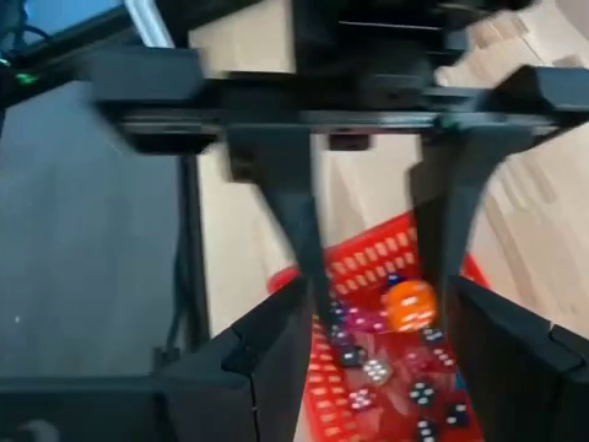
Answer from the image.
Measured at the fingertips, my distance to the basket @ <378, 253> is 6 inches.
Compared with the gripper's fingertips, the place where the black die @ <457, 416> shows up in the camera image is lower.
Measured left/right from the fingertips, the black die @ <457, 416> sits 2 inches right.
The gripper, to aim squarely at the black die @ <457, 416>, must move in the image down.
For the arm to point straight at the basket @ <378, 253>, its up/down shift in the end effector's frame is 2 inches down.
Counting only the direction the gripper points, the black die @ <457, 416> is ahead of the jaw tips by 3 inches.
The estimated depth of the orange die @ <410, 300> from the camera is 6 inches.
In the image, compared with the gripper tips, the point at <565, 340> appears lower.
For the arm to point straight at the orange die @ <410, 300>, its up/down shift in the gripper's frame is 1 inch down.
